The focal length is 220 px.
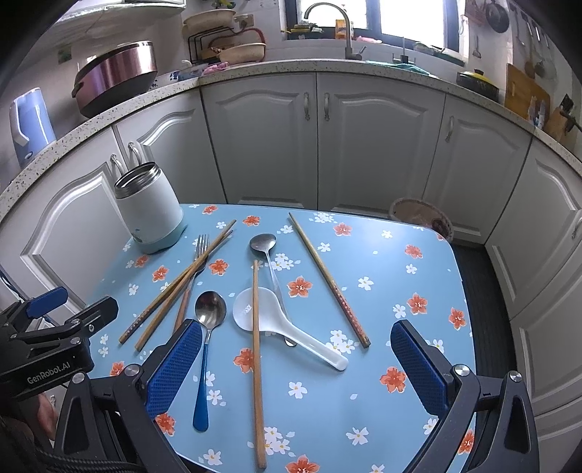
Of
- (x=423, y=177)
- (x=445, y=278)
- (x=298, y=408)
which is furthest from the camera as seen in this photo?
(x=423, y=177)

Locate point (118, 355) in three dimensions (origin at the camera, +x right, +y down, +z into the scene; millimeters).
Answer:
(-233, 129, 211)

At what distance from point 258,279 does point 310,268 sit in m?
0.069

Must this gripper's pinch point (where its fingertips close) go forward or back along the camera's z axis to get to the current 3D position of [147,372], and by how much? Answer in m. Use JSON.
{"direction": "back", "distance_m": 0.067}

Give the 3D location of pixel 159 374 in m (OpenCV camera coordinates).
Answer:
(-0.050, 0.044, 0.065)

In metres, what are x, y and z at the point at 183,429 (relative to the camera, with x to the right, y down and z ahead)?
(-0.113, 0.176, 0.160)

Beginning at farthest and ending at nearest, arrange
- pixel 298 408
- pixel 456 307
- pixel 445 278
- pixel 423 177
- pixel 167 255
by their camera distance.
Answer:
1. pixel 423 177
2. pixel 167 255
3. pixel 445 278
4. pixel 456 307
5. pixel 298 408

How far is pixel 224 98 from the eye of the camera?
26.63 inches

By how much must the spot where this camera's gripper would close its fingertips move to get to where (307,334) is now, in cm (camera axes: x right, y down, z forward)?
(1.4, 4.0, 8.9)

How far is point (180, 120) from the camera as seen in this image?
617 mm

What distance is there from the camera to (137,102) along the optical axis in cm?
39.1

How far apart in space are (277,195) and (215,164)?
1.071ft

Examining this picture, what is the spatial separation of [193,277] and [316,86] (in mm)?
717

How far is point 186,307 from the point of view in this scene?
260mm

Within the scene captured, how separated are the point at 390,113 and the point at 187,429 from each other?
3.030 ft

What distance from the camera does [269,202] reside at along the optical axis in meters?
1.043

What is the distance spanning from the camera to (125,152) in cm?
43.8

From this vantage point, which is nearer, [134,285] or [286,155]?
[134,285]

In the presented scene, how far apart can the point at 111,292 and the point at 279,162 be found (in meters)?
0.783

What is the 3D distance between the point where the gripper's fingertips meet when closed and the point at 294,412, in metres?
0.121

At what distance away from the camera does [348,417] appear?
0.558 ft

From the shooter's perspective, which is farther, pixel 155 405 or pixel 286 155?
pixel 286 155

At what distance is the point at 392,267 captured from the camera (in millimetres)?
287

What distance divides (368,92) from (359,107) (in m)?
0.066

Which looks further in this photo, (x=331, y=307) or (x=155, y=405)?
(x=331, y=307)

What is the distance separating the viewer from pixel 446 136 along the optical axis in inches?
23.23

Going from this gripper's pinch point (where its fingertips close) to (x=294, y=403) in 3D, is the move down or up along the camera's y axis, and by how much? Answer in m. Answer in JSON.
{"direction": "down", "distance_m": 0.103}
